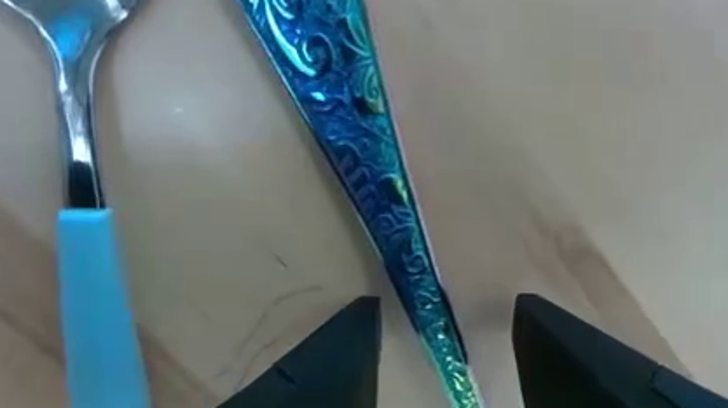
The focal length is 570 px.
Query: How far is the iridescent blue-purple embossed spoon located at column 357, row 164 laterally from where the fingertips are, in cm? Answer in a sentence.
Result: The lateral offset of the iridescent blue-purple embossed spoon located at column 357, row 164 from the gripper fingertips is 1.9 cm to the left.
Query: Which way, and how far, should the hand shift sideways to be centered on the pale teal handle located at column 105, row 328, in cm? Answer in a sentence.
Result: Centering the tool tip on the pale teal handle located at column 105, row 328 calls for a sideways translation of 6.0 cm to the left.
